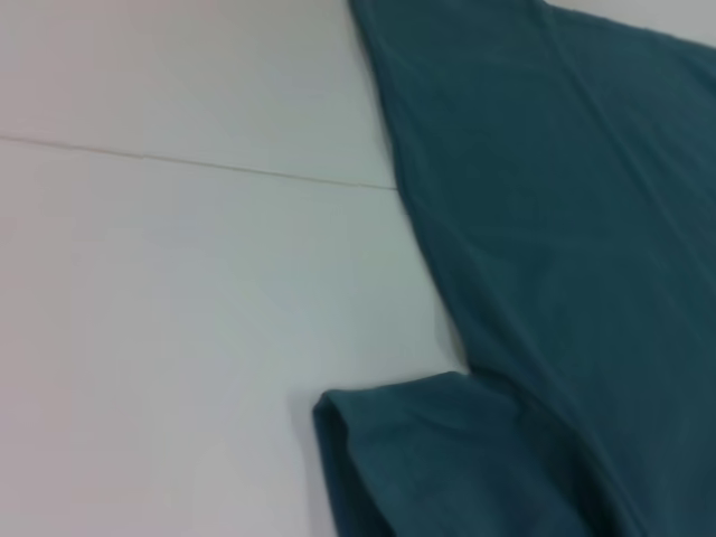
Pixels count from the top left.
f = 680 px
How far back from the lens is the spot at <241, 261> in centimeters? Answer: 29.0 centimeters
how far away is the spot at <488, 335> from the camera in this shot
I need it in centimeters. Answer: 30.0 centimeters
Tell me how far into the scene the spot at <550, 238> sits, measured from the camera. I need it in centimeters. Answer: 36.2 centimeters
What's the camera's distance to the spot at <278, 37> in centimeters? Answer: 42.7 centimeters
Which one is more distant from the lens: the spot at <377, 291> or the spot at <138, 508>? Answer: the spot at <377, 291>
